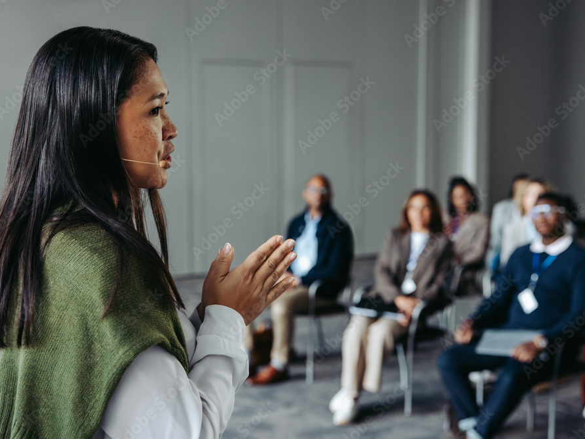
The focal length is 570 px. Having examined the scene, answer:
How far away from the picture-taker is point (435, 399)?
3647 millimetres

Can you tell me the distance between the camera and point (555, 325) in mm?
2951

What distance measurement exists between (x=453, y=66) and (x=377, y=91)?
1355 mm

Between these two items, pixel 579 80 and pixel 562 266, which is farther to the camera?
pixel 579 80

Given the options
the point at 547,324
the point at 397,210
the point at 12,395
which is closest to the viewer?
the point at 12,395

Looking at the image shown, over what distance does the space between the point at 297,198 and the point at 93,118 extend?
7173 millimetres

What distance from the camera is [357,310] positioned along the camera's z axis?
3.72m

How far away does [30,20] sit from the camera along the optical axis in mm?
6370

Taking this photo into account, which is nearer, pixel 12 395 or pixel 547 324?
pixel 12 395

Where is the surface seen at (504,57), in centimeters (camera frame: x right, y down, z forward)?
(339, -259, 910)

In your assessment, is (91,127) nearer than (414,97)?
Yes

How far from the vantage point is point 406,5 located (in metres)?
8.41

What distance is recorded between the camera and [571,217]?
17.7 feet

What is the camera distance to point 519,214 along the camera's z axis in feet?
18.1

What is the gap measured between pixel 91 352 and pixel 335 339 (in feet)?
13.8

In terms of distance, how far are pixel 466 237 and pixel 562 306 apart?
196cm

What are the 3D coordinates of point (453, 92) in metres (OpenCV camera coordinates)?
(2.49, -1.97, 8.84)

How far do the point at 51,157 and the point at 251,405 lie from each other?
297cm

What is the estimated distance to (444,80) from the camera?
28.8 feet

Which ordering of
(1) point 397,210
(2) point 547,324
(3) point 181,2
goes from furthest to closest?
(1) point 397,210 > (3) point 181,2 > (2) point 547,324

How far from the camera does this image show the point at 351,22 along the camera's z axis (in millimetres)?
8104

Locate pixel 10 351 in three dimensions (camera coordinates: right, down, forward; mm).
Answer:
(-439, 205, 885)

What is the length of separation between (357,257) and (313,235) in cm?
411
